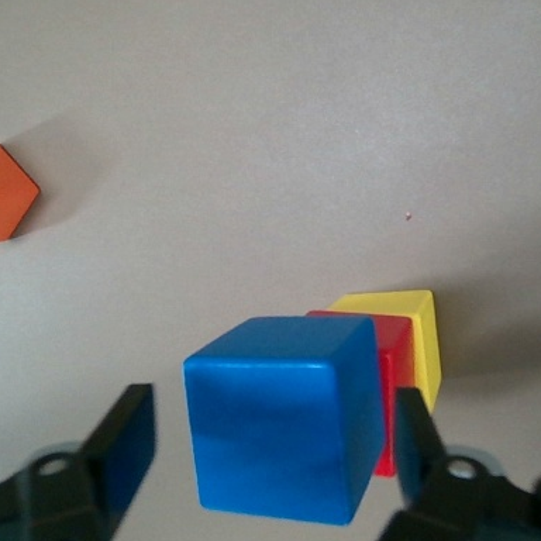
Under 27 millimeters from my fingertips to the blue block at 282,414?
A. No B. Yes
B. Yes
